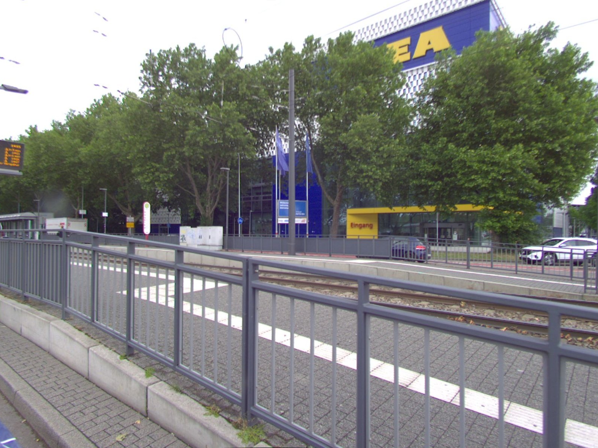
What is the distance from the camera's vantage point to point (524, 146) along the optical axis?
26.7m

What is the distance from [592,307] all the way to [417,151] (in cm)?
2708

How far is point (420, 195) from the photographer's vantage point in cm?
3362

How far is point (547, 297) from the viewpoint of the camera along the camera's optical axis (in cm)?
860

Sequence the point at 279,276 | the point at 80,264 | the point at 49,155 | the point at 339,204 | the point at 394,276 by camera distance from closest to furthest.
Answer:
the point at 80,264, the point at 394,276, the point at 279,276, the point at 339,204, the point at 49,155

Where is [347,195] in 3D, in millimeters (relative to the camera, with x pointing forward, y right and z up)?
(41163, 5243, 3026)

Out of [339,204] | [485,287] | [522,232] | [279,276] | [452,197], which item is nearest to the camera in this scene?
[485,287]

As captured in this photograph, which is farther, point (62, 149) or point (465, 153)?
point (62, 149)

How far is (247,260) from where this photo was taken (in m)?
15.5

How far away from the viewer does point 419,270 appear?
38.1 ft

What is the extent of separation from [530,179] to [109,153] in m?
40.9

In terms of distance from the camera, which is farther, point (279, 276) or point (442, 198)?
point (442, 198)

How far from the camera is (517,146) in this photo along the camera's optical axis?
82.0 ft

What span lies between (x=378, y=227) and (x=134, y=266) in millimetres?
44339

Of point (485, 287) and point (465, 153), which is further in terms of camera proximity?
point (465, 153)

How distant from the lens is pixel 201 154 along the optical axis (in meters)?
31.9

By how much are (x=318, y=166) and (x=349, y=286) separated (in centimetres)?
3126

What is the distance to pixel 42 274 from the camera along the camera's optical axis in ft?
13.9

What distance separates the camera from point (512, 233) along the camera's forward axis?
28.2 m

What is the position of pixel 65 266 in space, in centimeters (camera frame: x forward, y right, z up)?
(378, -246, -44)

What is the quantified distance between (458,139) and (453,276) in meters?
23.5

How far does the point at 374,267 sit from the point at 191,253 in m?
10.3

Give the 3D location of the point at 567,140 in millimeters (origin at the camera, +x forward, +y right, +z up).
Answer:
(25155, 17148, 5205)
